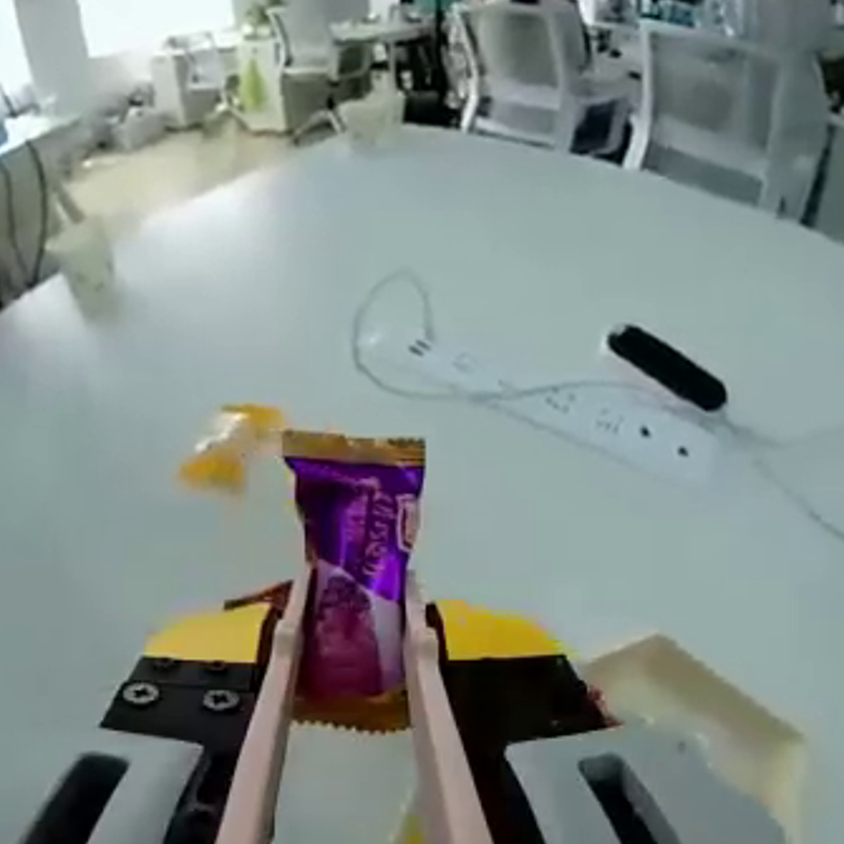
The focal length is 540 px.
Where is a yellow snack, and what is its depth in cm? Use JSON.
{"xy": [220, 462], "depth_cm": 36.5}
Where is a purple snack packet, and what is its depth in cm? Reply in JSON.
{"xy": [359, 487], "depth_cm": 13.9}
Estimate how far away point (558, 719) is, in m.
0.062
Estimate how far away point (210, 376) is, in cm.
46.1
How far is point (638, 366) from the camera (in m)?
0.408
